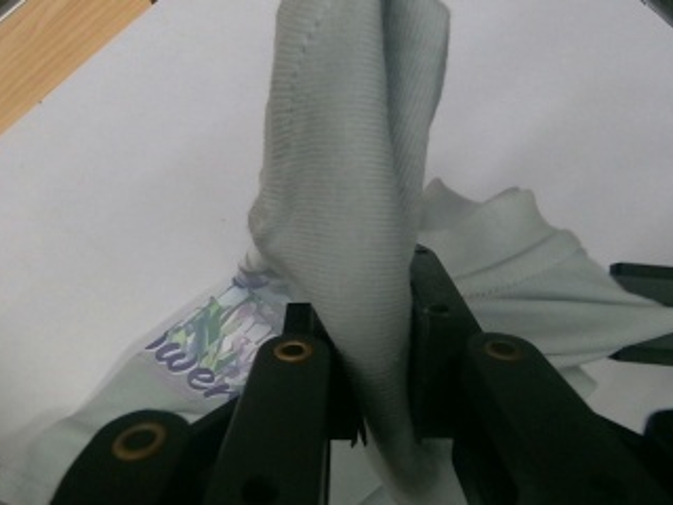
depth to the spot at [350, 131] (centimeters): 7.5
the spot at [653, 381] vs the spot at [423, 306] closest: spot at [423, 306]
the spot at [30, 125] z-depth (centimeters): 34.7
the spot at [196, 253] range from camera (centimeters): 33.5
